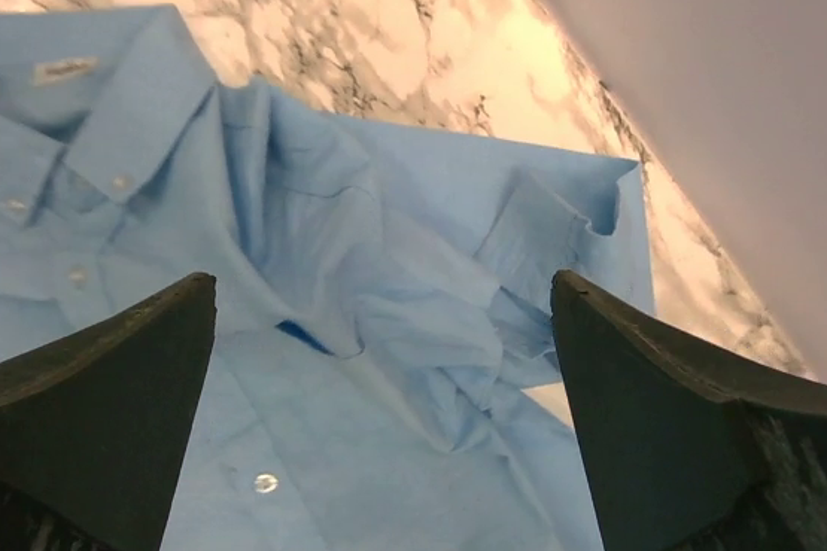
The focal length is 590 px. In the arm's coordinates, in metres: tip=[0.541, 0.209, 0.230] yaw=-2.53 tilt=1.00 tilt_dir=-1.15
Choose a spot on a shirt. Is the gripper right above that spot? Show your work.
Shirt: pixel (382, 258)
Where the gripper would land: (322, 278)
Error right in the image ≈ 0.032 m
Error up in the image ≈ 0.008 m
Image right, in the arm's axes = (cos(yaw), sin(yaw)) = (cos(-2.53), sin(-2.53)) = (-0.819, -0.574)
Image up, in the arm's axes = (-sin(yaw), cos(yaw)) = (0.574, -0.819)
Move = error right × image right + error up × image up = 0.032 × (-0.819, -0.574) + 0.008 × (0.574, -0.819) = (-0.022, -0.025) m
Goal = tip + move = (0.541, 0.209) + (-0.022, -0.025) = (0.519, 0.184) m
Length of the move = √((-0.022)² + (-0.025)²) = 0.033 m
Lined up (within 0.02 m)? 0.033 ≥ 0.02, so no
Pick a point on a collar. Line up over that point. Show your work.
Collar: pixel (157, 85)
Where the gripper would land: (322, 278)
Error right in the image ≈ -0.076 m
Error up in the image ≈ 0.097 m
Image right, in the arm's axes = (cos(yaw), sin(yaw)) = (cos(-2.53), sin(-2.53)) = (-0.819, -0.574)
Image up, in the arm's axes = (-sin(yaw), cos(yaw)) = (0.574, -0.819)
Move = error right × image right + error up × image up = -0.076 × (-0.819, -0.574) + 0.097 × (0.574, -0.819) = (0.118, -0.036) m
Goal = tip + move = (0.541, 0.209) + (0.118, -0.036) = (0.659, 0.173) m
Length of the move = √(0.118² + (-0.036)²) = 0.123 m
Lined up before moving (within 0.02 m)? 0.123 ≥ 0.02, so no
